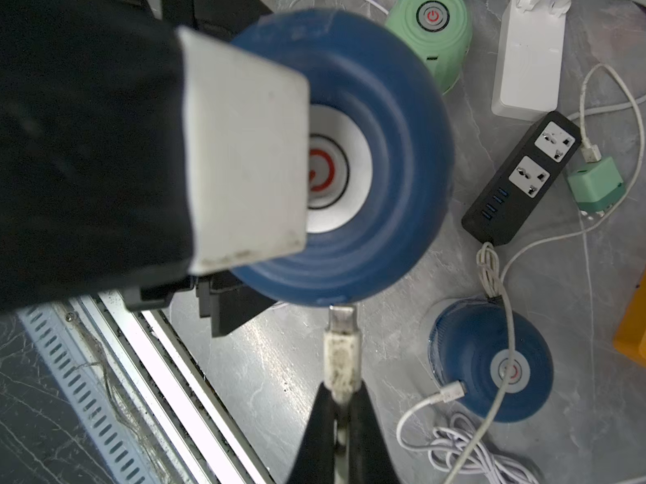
Input: I'd like to know the width of the white plug. Use a full sentence.
Output: The estimated width of the white plug is 1.1 centimetres.
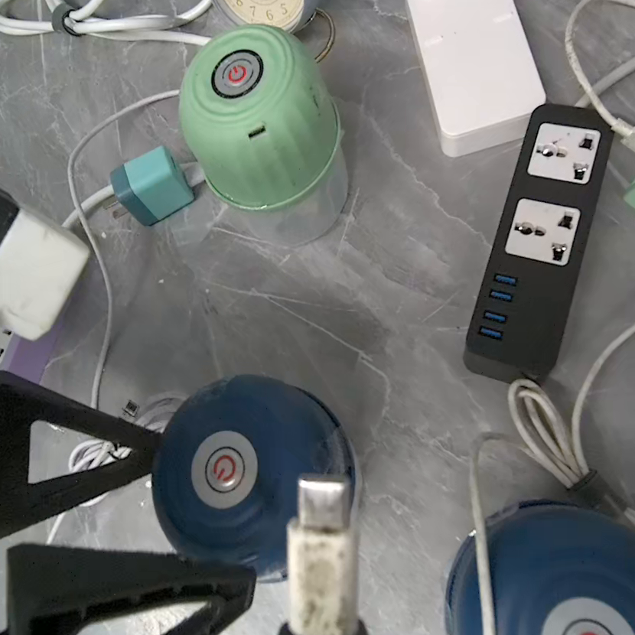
Input: I'd like to know the width of the green grinder. Use a full sentence.
Output: The estimated width of the green grinder is 7.9 centimetres.
